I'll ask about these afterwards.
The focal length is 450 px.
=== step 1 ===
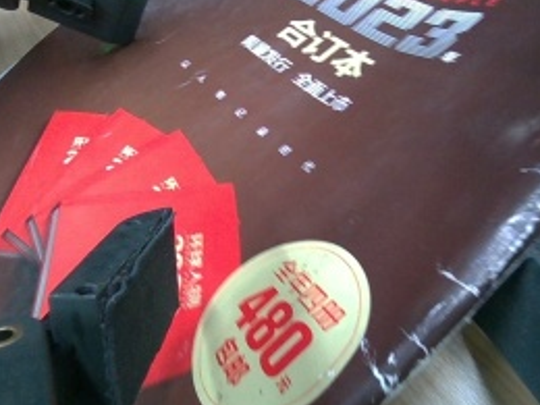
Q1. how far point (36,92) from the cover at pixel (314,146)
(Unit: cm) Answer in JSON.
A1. {"result_cm": 14.2}

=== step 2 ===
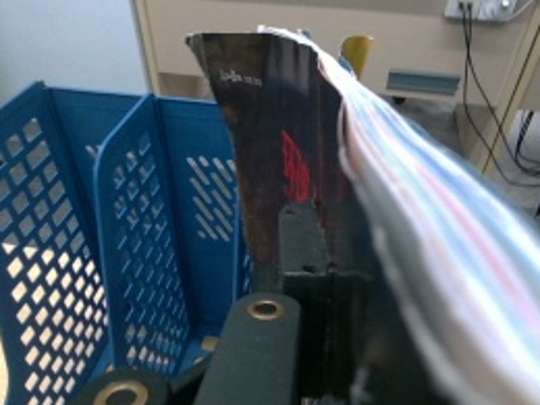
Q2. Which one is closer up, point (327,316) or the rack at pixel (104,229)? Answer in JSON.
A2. {"result": "point (327,316)"}

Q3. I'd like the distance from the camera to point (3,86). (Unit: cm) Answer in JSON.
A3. {"result_cm": 168.9}

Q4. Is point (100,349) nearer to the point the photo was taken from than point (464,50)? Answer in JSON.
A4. {"result": true}

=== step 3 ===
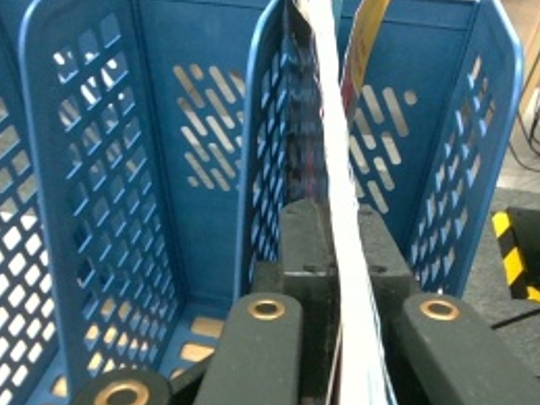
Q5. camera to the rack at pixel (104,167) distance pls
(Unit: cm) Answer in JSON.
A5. {"result_cm": 22.4}

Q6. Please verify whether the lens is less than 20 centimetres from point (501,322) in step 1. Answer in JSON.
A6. {"result": true}

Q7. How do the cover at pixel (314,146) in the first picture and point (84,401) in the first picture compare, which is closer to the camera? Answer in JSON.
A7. {"result": "point (84,401) in the first picture"}

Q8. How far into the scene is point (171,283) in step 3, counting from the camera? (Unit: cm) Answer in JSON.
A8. {"result_cm": 34.3}

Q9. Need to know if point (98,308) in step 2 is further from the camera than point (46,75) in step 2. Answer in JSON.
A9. {"result": false}

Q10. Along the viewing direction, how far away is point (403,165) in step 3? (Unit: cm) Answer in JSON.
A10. {"result_cm": 25.4}

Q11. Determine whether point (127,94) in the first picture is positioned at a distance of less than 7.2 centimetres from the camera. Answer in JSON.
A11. {"result": false}

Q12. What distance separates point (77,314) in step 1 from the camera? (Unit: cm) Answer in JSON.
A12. {"result_cm": 6.5}

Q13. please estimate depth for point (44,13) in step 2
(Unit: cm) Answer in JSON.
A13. {"result_cm": 146.3}

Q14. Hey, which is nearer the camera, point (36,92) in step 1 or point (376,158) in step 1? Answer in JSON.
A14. {"result": "point (376,158) in step 1"}

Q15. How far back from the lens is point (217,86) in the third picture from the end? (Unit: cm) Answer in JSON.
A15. {"result_cm": 15.9}

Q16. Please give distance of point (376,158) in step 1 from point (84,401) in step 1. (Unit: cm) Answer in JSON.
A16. {"result_cm": 7.3}

